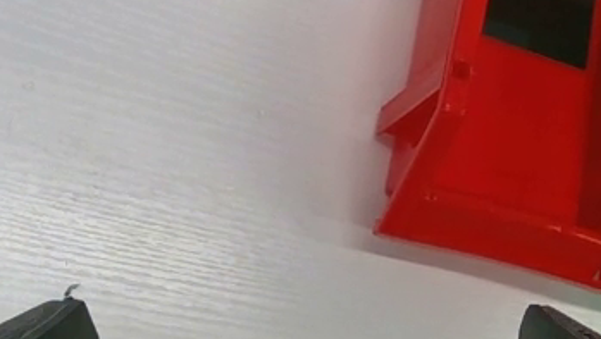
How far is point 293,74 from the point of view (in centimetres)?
33.9

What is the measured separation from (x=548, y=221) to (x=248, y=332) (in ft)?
0.433

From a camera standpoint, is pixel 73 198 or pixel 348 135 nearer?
pixel 73 198

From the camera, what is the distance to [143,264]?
0.304 meters

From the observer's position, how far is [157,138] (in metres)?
0.317

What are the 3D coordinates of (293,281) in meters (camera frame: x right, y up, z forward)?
(-0.003, -0.048, 0.318)

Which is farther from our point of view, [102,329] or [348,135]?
[348,135]

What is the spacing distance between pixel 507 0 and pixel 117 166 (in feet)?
0.672

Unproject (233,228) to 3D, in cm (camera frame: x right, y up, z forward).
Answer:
(-2.8, -2.5, 31.7)

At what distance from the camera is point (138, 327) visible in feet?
0.978

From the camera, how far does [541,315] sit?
5.24 inches

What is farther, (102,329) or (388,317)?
(388,317)

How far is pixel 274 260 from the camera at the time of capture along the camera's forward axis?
12.54 inches

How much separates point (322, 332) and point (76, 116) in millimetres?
136

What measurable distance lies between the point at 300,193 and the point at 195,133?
0.052 meters

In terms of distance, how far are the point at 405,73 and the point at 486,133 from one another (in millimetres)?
48

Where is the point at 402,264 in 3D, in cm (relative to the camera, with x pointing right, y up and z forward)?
(4.6, -4.3, 33.3)

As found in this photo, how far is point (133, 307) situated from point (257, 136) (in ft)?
0.294

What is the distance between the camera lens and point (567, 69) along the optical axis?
14.77 inches

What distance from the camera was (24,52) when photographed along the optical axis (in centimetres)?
31.2

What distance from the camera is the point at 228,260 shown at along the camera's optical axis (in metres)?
0.313
